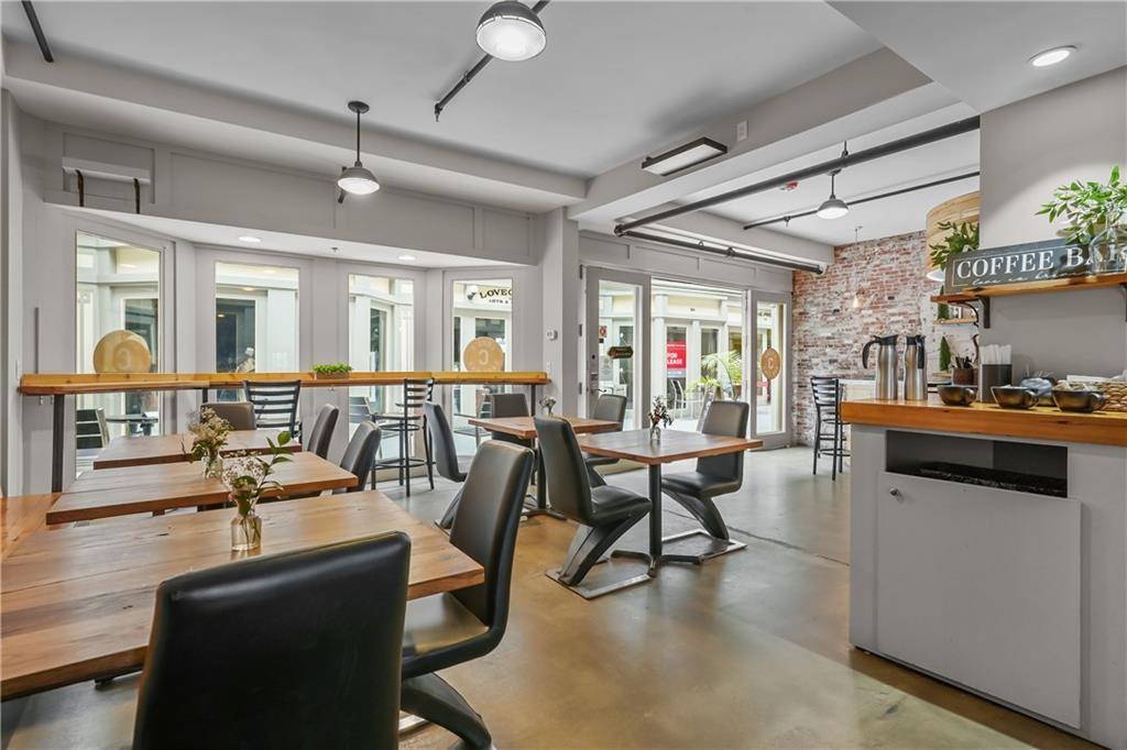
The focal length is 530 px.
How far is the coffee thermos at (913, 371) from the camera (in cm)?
244.1
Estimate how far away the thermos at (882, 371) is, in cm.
245.0
